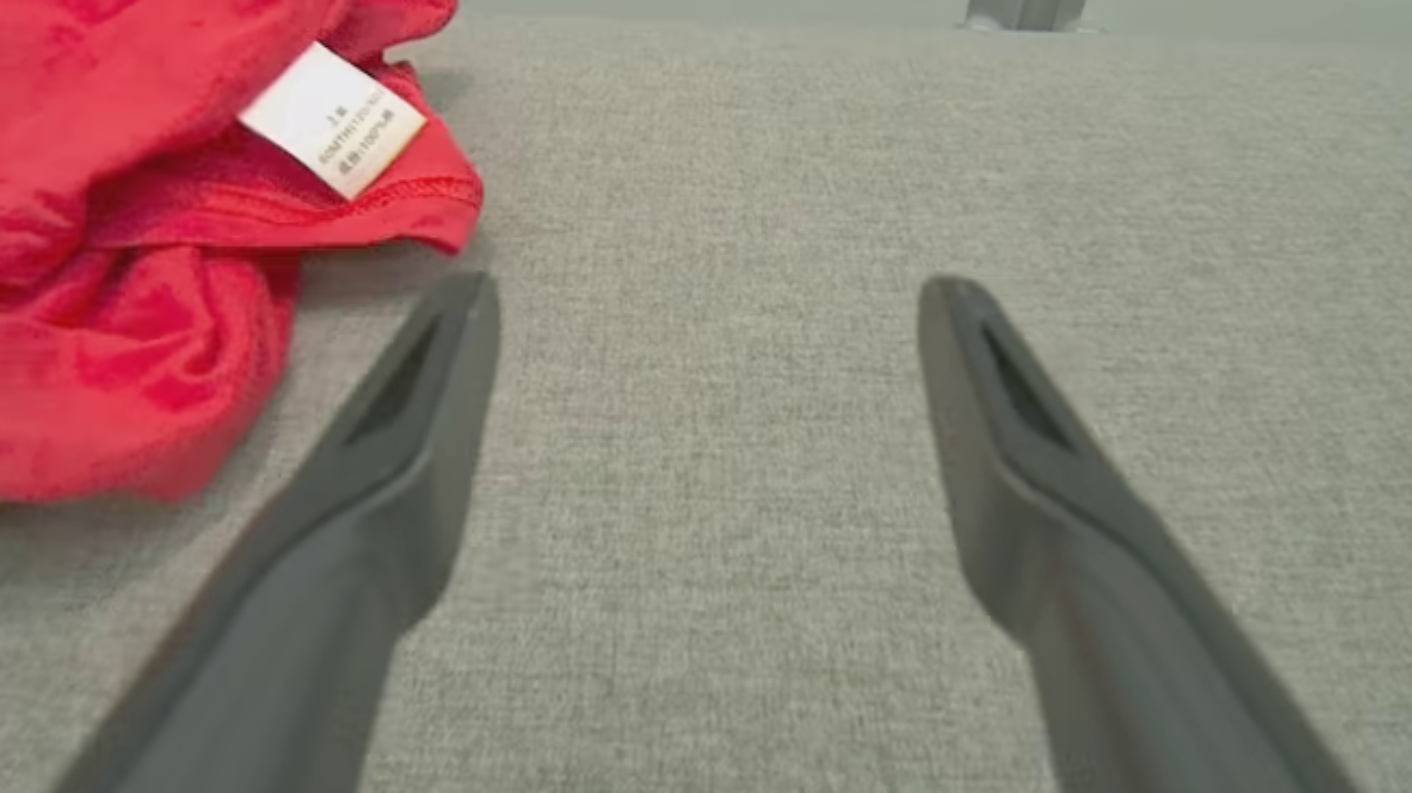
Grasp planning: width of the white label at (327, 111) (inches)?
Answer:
1.2 inches
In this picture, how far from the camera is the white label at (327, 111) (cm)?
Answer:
23.4 centimeters
